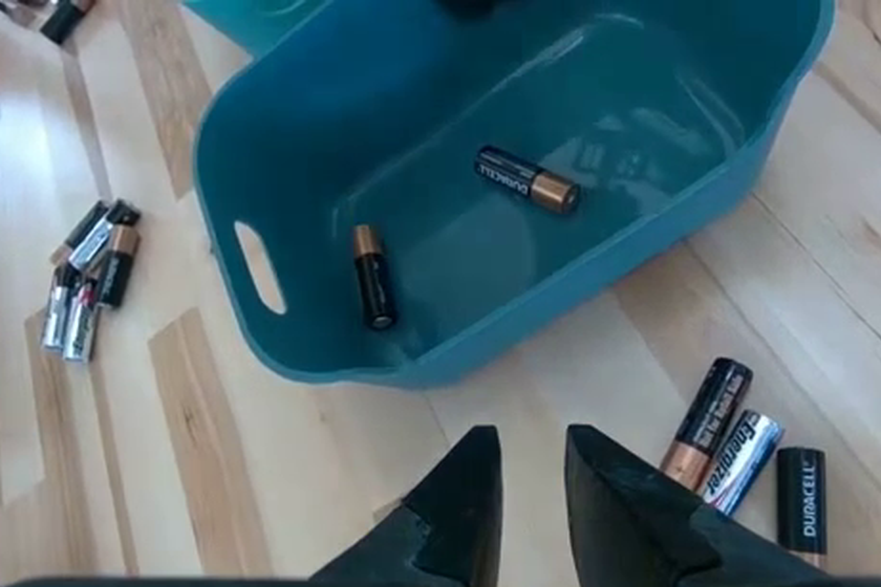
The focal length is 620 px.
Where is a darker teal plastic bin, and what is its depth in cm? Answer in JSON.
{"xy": [627, 92], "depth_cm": 26.8}
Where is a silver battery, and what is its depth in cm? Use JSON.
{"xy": [742, 456], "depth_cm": 20.4}
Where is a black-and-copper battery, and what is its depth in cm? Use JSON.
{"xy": [513, 173], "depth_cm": 26.8}
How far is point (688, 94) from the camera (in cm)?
25.7
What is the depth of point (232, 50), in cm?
39.4
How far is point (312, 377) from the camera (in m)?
0.195
